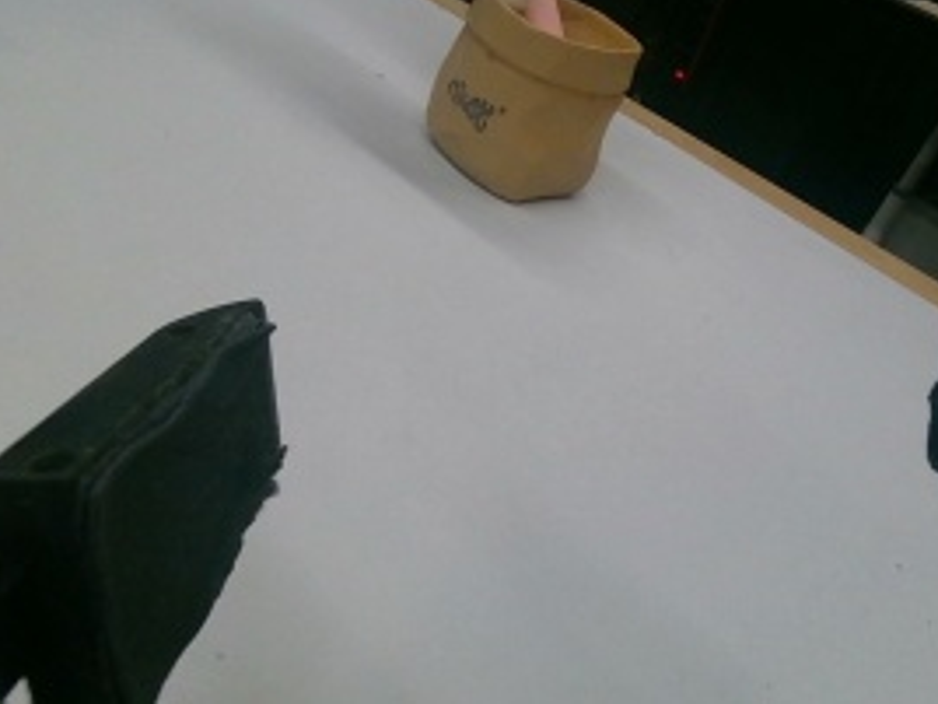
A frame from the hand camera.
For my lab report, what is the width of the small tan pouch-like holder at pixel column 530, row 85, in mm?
77 millimetres
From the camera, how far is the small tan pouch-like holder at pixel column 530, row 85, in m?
0.31 metres
